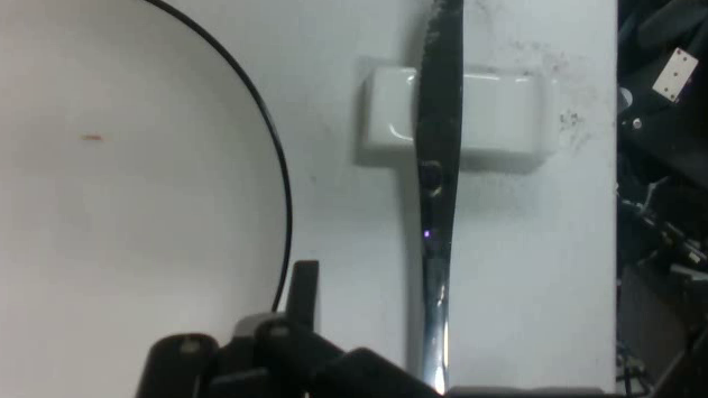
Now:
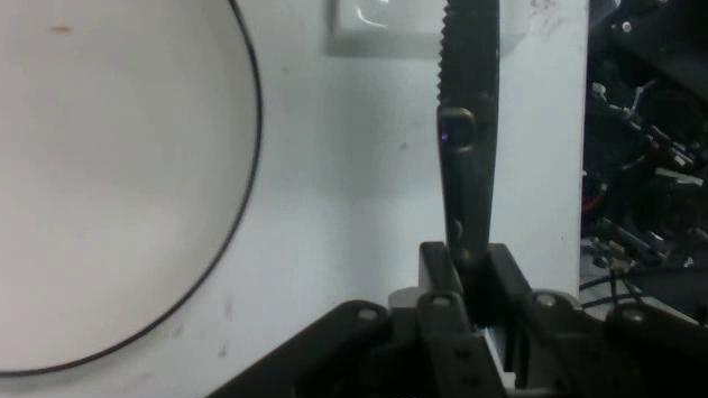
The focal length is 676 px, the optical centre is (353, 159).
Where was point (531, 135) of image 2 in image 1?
[561, 250]
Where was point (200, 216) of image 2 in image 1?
[222, 329]
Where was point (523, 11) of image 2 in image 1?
[552, 128]
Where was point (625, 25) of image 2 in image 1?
[636, 122]
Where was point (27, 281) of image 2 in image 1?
[41, 395]
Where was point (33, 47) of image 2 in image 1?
[64, 154]
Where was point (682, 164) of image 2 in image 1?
[697, 260]
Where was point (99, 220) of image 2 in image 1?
[119, 331]
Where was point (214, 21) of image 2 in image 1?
[246, 131]
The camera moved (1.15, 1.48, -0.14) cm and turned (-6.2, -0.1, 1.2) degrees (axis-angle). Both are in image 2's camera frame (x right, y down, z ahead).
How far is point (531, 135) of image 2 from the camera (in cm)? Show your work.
In image 1: (561, 250)
Lens distortion: small
With the camera's turn undone = (561, 250) rotated by (6.2, 0.1, -1.2) degrees = (562, 172)
Parallax in y = 172 - 135 = 37 px
Pixels from centre = 172 - 159 = 13 px
Depth = (focal length * move down - pixels from centre * move ahead) / parallax = (676 * 1.48 - 13 * (-0.14)) / 37 = (1000.48 - (-1.82)) / 37 = 1002.3 / 37 = 27.1 cm
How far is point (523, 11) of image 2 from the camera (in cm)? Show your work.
In image 1: (552, 128)
Lens distortion: small
With the camera's turn undone = (552, 128) rotated by (6.2, 0.1, -1.2) degrees = (554, 50)
Parallax in y = 50 - 11 = 39 px
Pixels from centre = 50 - 159 = -109 px
Depth = (focal length * move down - pixels from centre * move ahead) / parallax = (676 * 1.48 - (-109) * (-0.14)) / 39 = (1000.48 - 15.26) / 39 = 985.22 / 39 = 25.3 cm
